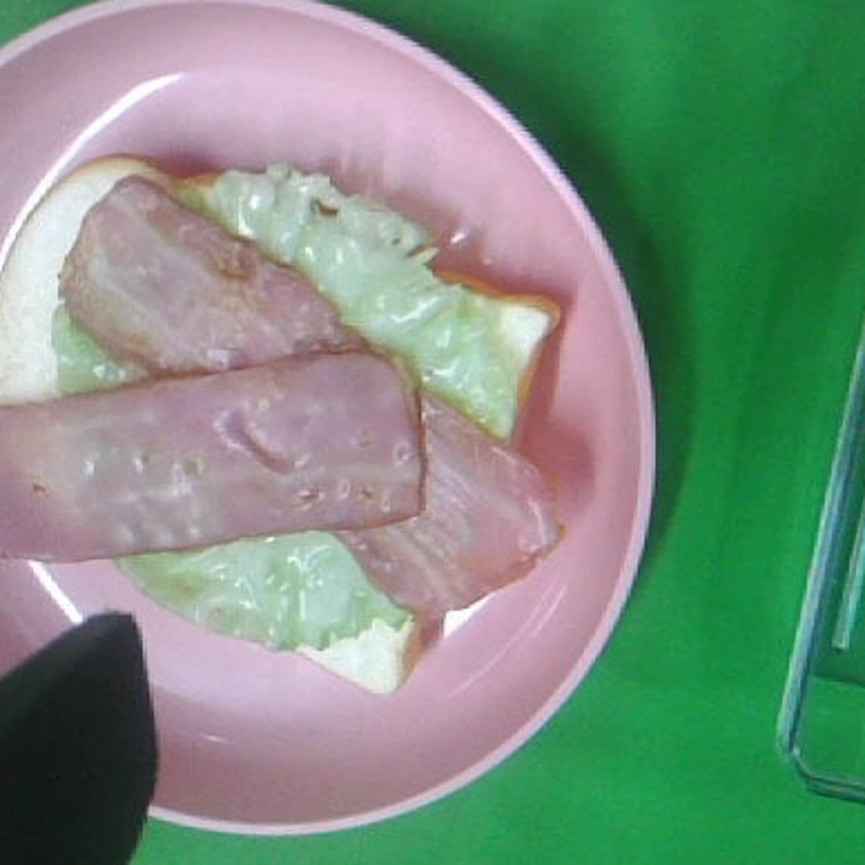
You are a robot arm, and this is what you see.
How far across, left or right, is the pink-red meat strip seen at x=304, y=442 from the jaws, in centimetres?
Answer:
Around 5.4cm left.
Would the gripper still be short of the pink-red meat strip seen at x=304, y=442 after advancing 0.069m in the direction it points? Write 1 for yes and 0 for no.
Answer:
1
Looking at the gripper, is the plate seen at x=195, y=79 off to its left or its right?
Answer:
Confirmed: left.
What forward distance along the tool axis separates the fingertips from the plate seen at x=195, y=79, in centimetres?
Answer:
19.9cm forward.
